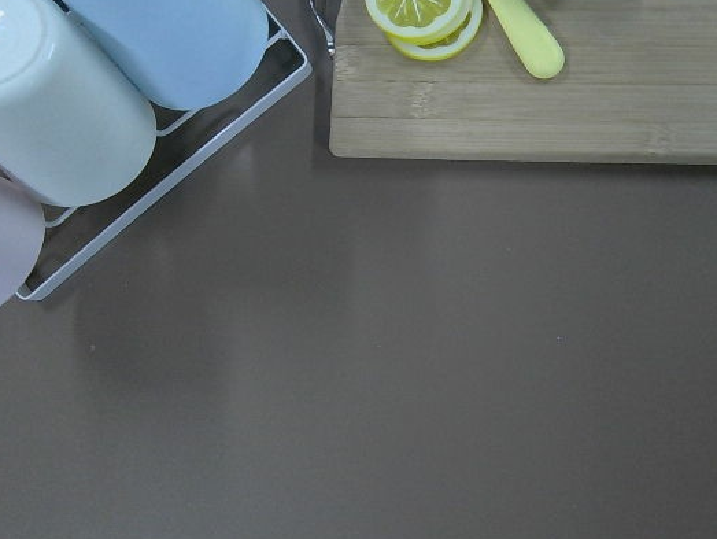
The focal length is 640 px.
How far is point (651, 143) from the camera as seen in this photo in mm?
352

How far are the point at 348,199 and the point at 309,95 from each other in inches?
2.78

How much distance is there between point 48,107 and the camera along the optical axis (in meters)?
0.260

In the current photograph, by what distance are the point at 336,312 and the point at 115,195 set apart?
0.158 m

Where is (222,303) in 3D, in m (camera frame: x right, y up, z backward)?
(-0.083, -0.021, -0.393)

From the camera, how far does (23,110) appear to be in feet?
0.838

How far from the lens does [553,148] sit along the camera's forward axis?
14.15 inches

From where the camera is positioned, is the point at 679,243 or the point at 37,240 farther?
the point at 679,243

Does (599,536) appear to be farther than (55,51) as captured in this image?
Yes

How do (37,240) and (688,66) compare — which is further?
(688,66)

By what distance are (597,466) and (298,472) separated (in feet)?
0.562

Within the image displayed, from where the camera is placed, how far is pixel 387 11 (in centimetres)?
35.9

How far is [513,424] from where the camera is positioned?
1.198ft

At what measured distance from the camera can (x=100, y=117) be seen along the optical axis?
282 millimetres

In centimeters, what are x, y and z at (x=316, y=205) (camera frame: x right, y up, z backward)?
(-2.6, 3.9, -38.9)

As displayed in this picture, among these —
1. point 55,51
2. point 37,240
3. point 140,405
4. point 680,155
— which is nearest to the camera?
point 55,51

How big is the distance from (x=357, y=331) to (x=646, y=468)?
0.180 metres

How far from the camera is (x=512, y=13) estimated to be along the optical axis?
1.173 ft

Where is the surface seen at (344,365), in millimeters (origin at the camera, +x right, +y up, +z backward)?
(-8, -57, -380)

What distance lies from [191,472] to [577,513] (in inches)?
8.88

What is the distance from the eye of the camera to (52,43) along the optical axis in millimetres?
250

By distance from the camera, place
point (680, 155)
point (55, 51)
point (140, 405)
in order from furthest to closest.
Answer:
1. point (140, 405)
2. point (680, 155)
3. point (55, 51)

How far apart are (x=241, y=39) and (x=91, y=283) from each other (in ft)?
0.641
